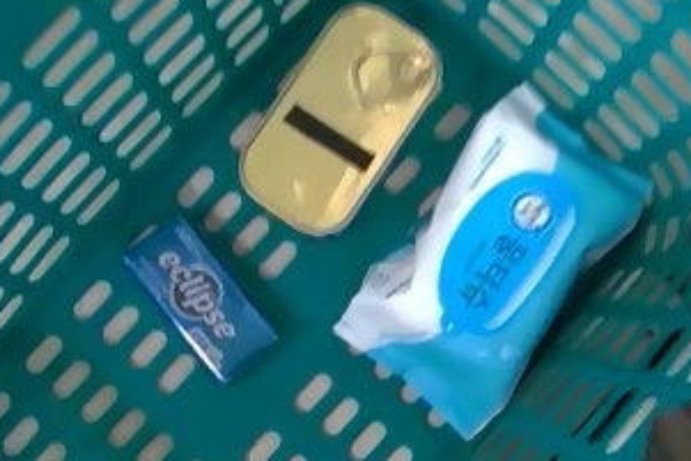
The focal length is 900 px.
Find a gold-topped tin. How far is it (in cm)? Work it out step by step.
Pixel: (343, 120)
Endpoints: (277, 216), (403, 21)
Apparent size = √((403 − 277)² + (216 − 21)²) = 232 px
Actual size ≈ 10.3 cm
Depth = focal length × actual size / apparent size = 900 × 10.3 / 232 = 40.0 cm
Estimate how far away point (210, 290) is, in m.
0.42
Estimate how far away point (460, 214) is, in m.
0.40
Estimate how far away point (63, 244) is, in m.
0.41
